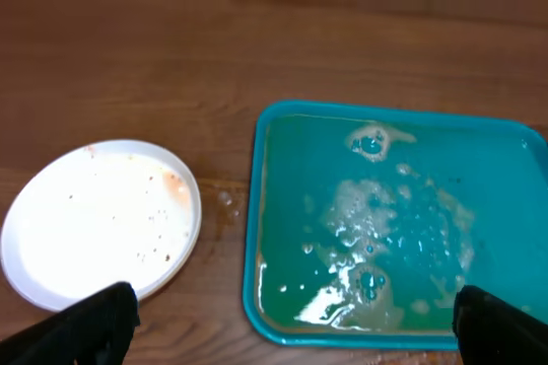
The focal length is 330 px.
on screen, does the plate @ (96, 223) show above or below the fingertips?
In the photo, the plate @ (96, 223) is above the fingertips.

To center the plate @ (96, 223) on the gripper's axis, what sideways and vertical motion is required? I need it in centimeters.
It's 21.1 cm left and 11.8 cm down in the gripper's frame.

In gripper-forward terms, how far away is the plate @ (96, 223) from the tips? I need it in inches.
Estimated 8.7 in.

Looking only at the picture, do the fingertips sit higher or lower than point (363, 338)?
In the picture, the fingertips appear higher than point (363, 338).

